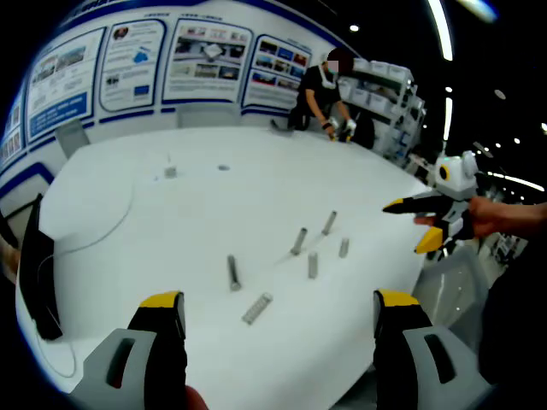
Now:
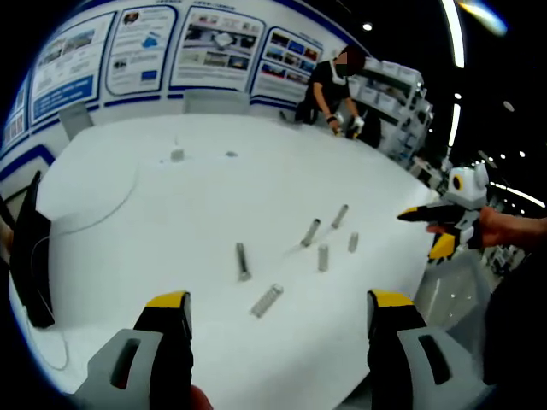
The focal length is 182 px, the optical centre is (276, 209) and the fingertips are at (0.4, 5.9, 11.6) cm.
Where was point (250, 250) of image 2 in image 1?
[241, 261]
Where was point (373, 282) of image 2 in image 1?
[368, 284]
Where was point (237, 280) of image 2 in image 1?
[229, 290]
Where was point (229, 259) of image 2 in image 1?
[222, 270]
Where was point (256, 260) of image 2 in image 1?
[247, 270]
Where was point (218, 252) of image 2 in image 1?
[211, 264]
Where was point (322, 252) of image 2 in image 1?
[312, 259]
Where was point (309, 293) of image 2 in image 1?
[299, 300]
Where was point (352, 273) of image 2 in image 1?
[343, 278]
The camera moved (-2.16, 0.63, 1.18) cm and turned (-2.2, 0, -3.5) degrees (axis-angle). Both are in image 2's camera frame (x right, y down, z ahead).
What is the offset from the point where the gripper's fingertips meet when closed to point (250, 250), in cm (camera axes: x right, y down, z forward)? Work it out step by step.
Same point in image 1: (241, 261)
Lens distortion: too large to triangulate
Depth ~ 27.8 cm
Right of the camera ~ -4.0 cm
Down from the camera ~ 6.5 cm
From the fingertips = (right, down, depth) - fingertips = (-4.0, 6.5, 27.8) - (0.4, 5.9, 11.6) = (-4.4, 0.6, 16.2) cm
Between the fingers? no
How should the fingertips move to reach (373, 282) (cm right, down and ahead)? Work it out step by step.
Same point in image 1: (368, 284)
Lens distortion: too large to triangulate
Depth ~ 28.6 cm
Right of the camera ~ 18.3 cm
Down from the camera ~ 13.7 cm
From the fingertips = (right, down, depth) - fingertips = (18.3, 13.7, 28.6) - (0.4, 5.9, 11.6) = (17.9, 7.8, 17.0) cm
Between the fingers? no
